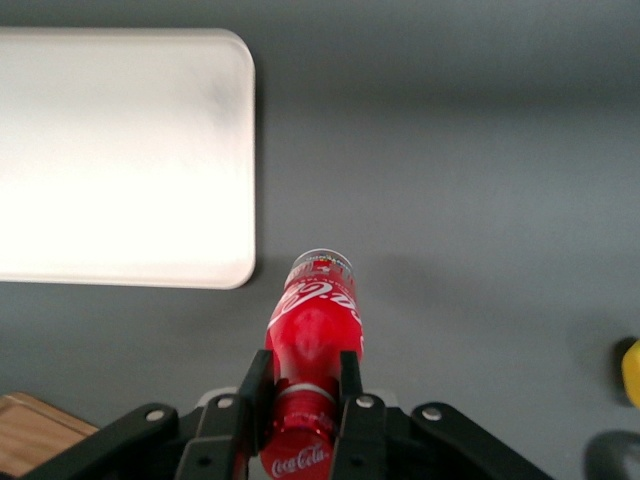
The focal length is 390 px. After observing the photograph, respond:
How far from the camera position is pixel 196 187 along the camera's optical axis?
0.42 metres

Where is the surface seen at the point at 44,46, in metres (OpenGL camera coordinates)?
(-0.297, 0.206, -0.405)

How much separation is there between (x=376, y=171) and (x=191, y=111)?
0.21m

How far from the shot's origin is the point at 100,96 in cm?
41.0

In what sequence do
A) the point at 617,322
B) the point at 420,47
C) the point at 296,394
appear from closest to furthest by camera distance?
1. the point at 296,394
2. the point at 420,47
3. the point at 617,322

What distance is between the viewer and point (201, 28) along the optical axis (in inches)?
15.68

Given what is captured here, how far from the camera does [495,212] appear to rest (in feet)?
1.36

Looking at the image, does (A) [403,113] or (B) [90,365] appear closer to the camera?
(A) [403,113]

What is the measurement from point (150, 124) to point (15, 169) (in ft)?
0.53

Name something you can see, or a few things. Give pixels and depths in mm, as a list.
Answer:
- coke bottle (312, 325): 178 mm
- tray (119, 161): 418 mm

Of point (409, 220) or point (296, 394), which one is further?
point (409, 220)

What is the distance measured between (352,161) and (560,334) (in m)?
0.30

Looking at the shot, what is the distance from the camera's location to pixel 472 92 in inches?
15.71

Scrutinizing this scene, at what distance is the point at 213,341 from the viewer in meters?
0.44

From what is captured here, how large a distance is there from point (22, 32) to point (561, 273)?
24.92 inches

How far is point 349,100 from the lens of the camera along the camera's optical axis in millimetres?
403

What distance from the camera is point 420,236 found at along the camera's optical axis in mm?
419

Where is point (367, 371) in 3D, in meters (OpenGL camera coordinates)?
(0.049, -0.150, -0.440)
